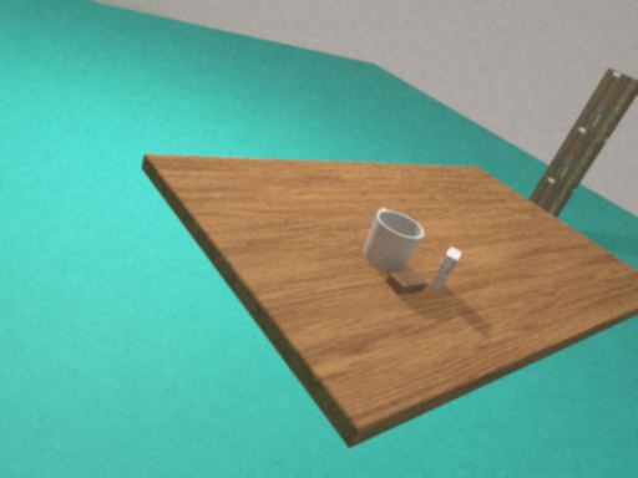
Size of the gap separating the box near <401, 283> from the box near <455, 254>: 2 centimeters
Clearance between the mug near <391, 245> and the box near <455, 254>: 4 centimeters
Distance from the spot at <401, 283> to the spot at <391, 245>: 6 centimeters
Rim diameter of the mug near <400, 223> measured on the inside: 7 centimeters
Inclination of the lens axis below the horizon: 28°
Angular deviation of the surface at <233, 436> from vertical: 90°
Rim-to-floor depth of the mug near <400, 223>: 6 centimeters
